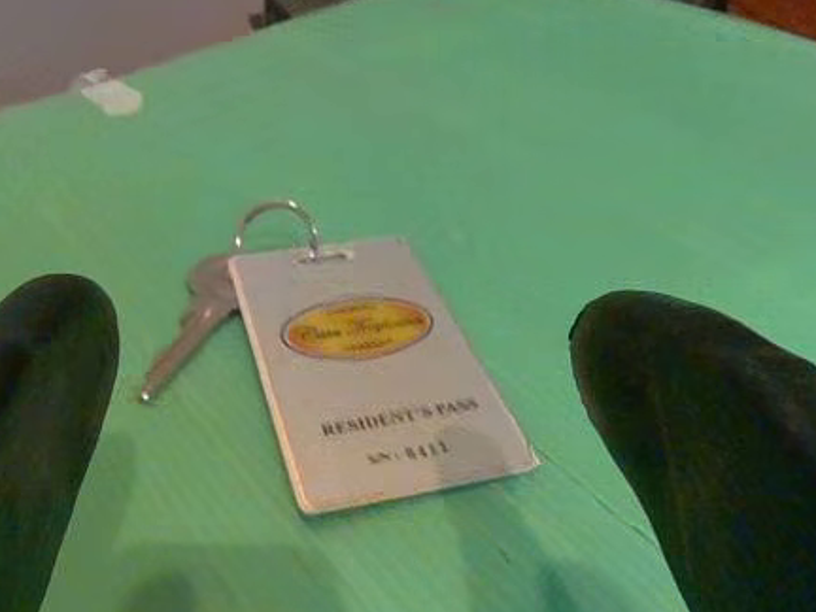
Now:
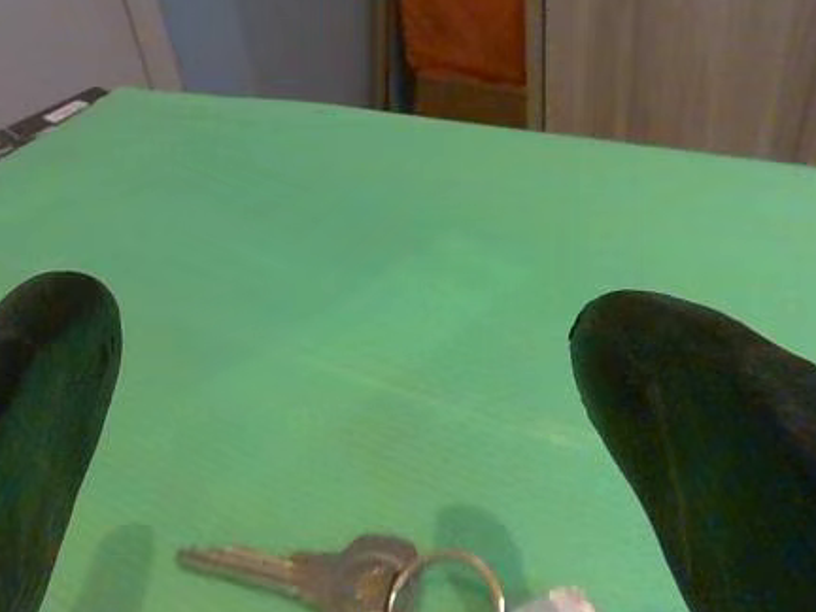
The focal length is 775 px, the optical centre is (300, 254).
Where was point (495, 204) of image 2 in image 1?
out of view
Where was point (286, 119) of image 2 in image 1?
[703, 35]
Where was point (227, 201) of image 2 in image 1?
[642, 104]
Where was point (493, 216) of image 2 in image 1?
out of view
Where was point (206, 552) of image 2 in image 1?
hidden
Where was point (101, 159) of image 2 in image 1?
[482, 22]
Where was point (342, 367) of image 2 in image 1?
out of view
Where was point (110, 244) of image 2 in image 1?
[508, 113]
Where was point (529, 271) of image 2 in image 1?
out of view
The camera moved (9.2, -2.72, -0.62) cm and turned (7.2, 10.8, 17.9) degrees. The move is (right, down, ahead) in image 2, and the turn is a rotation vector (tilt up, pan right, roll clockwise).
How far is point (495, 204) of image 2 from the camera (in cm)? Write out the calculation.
In image 1: out of view, so can't triangulate
Estimated depth: about 29.9 cm
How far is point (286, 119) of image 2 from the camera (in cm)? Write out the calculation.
In image 1: (703, 35)
Lens distortion: small
Without the rotation = (703, 35) rotated by (-7.2, -10.8, -17.9) degrees = (462, 67)
Disparity in x = 462 - 286 = 176 px
Pixels from centre = 462 - 300 = 162 px
Depth = (focal length * move right - pixels from centre * move ahead) / disparity = (775 * 9.2 - 162 * (-0.62)) / 176 = (7130 - (-100.44)) / 176 = 7230.44 / 176 = 41.1 cm
